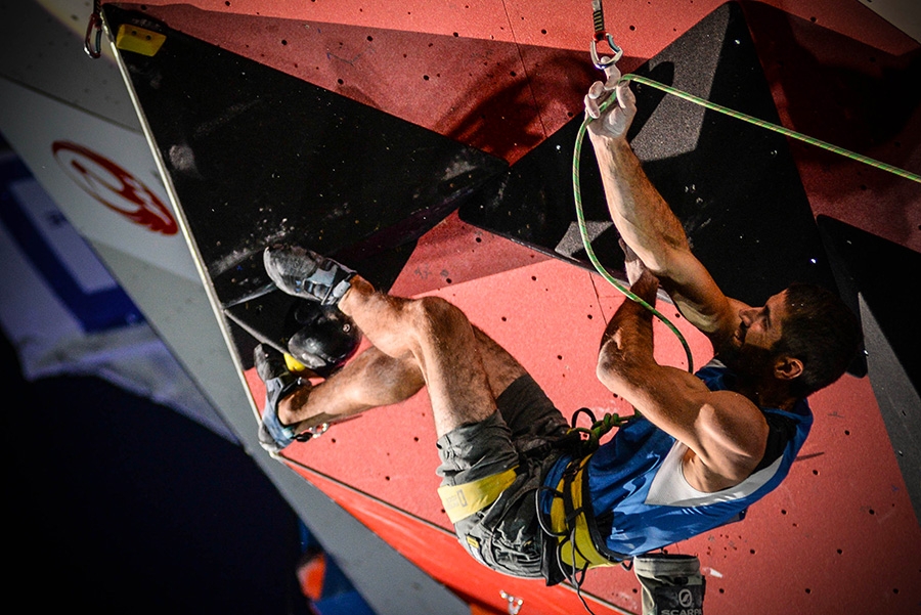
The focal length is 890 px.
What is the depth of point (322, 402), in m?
1.872
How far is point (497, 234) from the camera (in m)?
1.955
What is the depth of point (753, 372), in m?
1.499
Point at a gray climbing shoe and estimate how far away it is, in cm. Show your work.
Location: (273, 396)
Edges: (270, 346), (277, 451)
Size in the image = sqrt((277 - 270)^2 + (451 - 346)^2) = 105 px
Real size: about 23.6 cm
Depth = focal length * real size / size in the image = 890 * 23.6 / 105 = 200.0 cm
